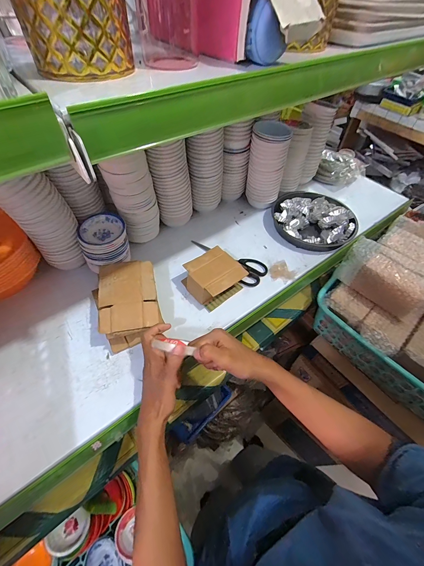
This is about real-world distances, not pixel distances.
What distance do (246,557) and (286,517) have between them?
7.0 centimetres

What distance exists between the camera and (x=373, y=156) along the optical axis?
214.1 centimetres

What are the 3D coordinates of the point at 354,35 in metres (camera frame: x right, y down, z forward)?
(0.221, -0.384, 0.397)

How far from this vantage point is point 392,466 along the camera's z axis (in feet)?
1.062

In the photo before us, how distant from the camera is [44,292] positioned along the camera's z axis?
523mm

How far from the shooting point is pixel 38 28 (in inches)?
8.81

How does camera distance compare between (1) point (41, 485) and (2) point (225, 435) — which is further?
(2) point (225, 435)

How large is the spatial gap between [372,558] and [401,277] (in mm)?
475

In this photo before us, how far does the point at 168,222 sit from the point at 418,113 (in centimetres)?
217.9

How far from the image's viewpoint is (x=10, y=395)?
1.305 feet

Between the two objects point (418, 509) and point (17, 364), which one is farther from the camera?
point (17, 364)

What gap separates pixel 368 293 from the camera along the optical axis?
596mm

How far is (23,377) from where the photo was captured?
1.365 ft

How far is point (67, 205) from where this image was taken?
0.488m

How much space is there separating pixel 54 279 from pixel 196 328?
322 mm

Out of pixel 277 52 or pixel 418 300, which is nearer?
pixel 277 52

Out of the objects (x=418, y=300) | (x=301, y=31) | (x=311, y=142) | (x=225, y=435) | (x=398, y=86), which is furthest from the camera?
(x=398, y=86)

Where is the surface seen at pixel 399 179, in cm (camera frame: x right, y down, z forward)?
(151.0, -83.0, 205.6)

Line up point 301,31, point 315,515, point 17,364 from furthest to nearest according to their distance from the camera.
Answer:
point 17,364 → point 315,515 → point 301,31

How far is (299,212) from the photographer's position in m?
0.674

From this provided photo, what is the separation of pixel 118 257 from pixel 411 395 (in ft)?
2.321

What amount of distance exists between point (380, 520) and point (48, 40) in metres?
0.542

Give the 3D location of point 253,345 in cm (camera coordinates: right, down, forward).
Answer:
(10.0, 15.2, 62.1)
